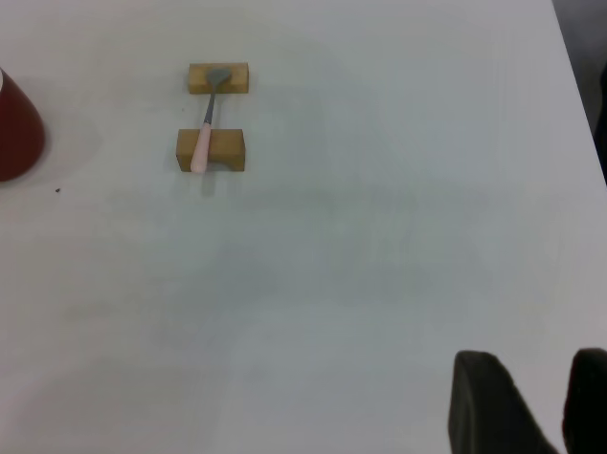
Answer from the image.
Question: Roughly how far is the table at (576, 103) from the spoon at (202, 145) in the actual scene? In mm, please. Just the number.
Answer: 382

Question: If I'm looking through this camera, how far away is the spoon at (202, 145)? In mm, please. Just the number.
Answer: 525

Question: Which is nearer to us in this shot, the table at (576, 103) or the surface at (387, 311)?
Answer: surface at (387, 311)

Question: Guess how far the surface at (27, 294) is from the lens. In mm, please. Just the number.
Answer: 504

Question: What's the spatial distance between the surface at (484, 379) and the surface at (196, 235)? In mm, please. Just the number.
Answer: 444

